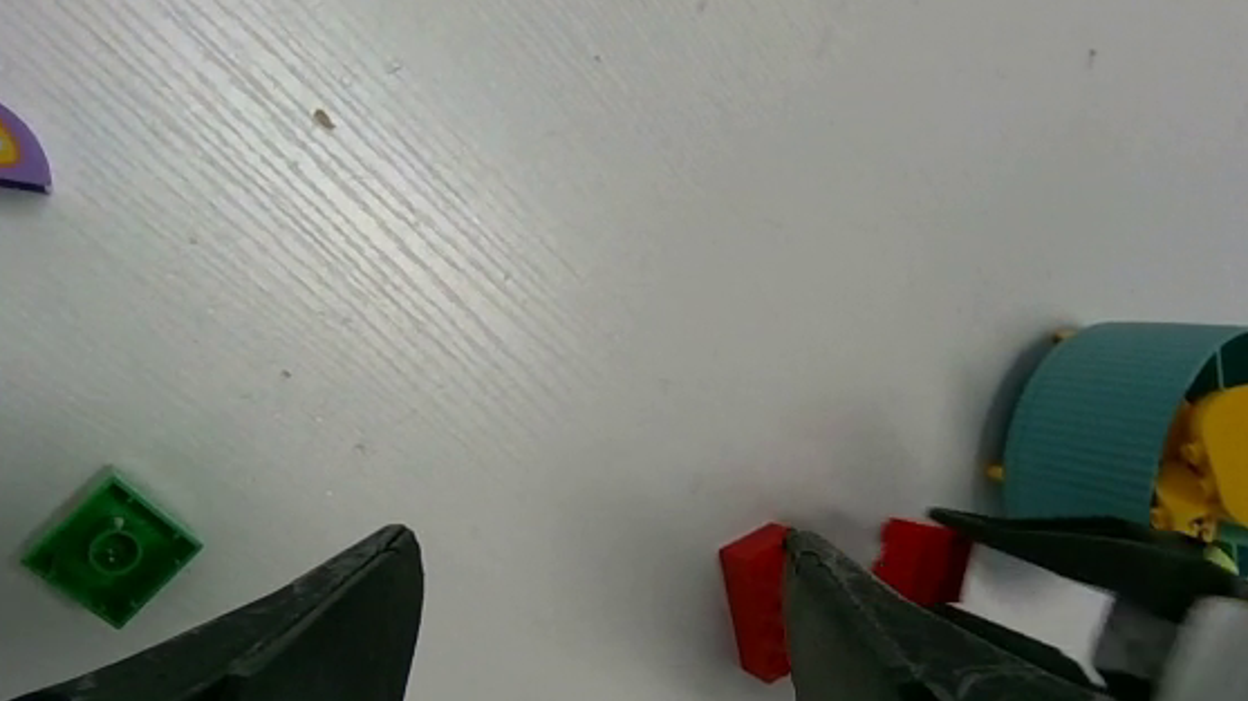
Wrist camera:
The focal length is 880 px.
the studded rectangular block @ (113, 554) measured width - 1.3 inches
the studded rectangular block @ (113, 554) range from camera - 9.5 inches
